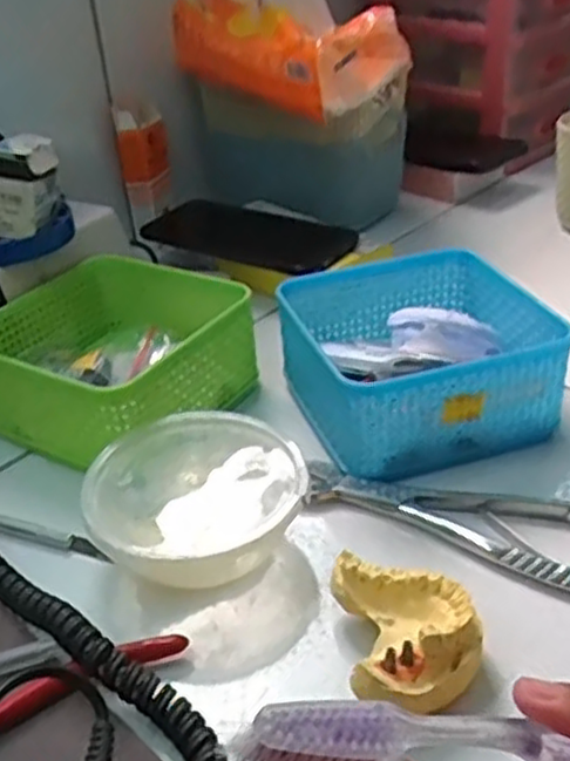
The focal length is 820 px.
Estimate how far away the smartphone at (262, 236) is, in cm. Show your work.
Opposite edges: (154, 219), (346, 257)
True size across the view: about 15.1 cm
Size in the image = sqrt((346 - 154)^2 + (257 - 219)^2) = 196 px
Depth = focal length * true size / size in the image = 820 * 15.1 / 196 = 63.2 cm
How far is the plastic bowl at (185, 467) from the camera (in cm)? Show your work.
Opposite edges: (80, 498), (305, 498)
True size across the view: about 10.9 cm
Size in the image = 305 - 80 = 225 px
Depth = focal length * true size / size in the image = 820 * 10.9 / 225 = 39.7 cm
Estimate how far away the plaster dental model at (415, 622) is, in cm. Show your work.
Opposite edges: (408, 569), (409, 710)
True size across the view: about 5.7 cm
Size in the image = sqrt((409 - 408)^2 + (710 - 569)^2) = 141 px
Depth = focal length * true size / size in the image = 820 * 5.7 / 141 = 33.1 cm
